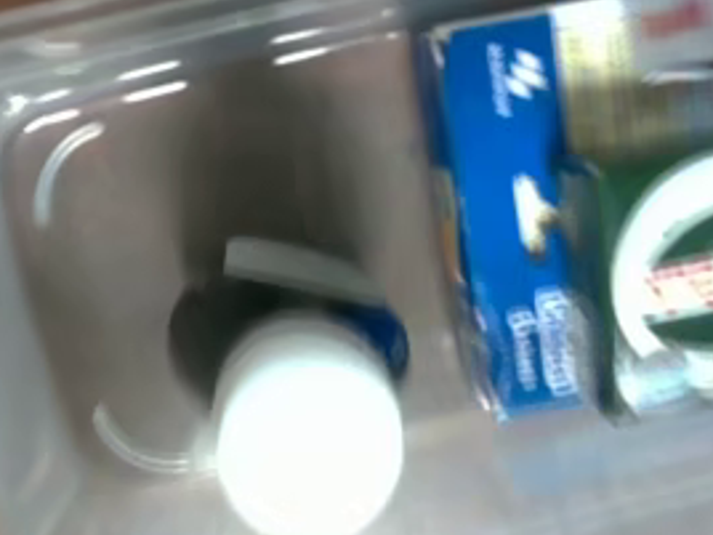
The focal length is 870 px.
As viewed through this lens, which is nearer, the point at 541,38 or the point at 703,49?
the point at 703,49

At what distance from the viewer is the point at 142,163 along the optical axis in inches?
9.30

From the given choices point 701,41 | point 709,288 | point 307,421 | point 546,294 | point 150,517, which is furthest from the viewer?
point 150,517

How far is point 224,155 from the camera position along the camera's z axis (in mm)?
239

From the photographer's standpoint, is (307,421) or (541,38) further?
(541,38)

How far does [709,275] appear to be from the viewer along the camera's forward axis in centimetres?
20.1

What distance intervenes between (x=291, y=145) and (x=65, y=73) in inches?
2.51

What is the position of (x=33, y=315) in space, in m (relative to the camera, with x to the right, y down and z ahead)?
(-0.091, 0.014, 0.239)

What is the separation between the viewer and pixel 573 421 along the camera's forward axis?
10.39 inches

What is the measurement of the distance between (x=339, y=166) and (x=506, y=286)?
0.058 metres

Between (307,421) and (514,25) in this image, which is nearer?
(307,421)

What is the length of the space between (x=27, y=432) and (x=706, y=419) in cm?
20.3

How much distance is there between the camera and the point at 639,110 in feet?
0.721

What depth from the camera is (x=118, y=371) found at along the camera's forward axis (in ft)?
0.800

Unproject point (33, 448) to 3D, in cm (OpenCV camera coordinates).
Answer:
(-9.2, 5.2, 24.0)

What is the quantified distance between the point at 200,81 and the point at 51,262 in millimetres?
65

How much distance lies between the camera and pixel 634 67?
21.5 centimetres

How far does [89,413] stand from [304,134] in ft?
0.331

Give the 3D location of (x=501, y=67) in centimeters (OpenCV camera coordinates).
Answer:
(3.5, -4.8, 21.3)

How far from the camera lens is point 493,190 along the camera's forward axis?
21.8 centimetres

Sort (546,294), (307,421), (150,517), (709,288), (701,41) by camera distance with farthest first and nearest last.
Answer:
(150,517)
(546,294)
(709,288)
(701,41)
(307,421)

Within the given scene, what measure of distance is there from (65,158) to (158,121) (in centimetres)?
2.7

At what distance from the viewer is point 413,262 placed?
251 mm
